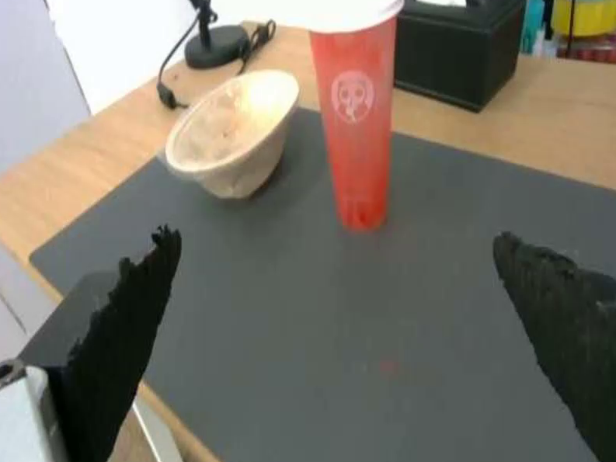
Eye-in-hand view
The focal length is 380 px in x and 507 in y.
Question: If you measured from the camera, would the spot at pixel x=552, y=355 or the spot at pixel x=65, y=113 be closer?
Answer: the spot at pixel x=552, y=355

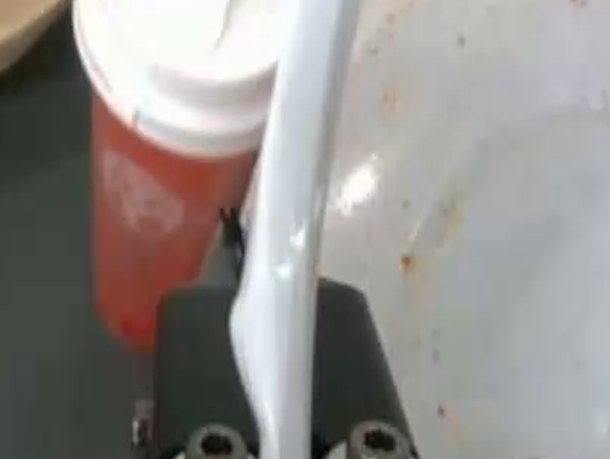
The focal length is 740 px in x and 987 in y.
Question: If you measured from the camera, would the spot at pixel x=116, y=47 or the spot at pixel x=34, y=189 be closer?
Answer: the spot at pixel x=116, y=47

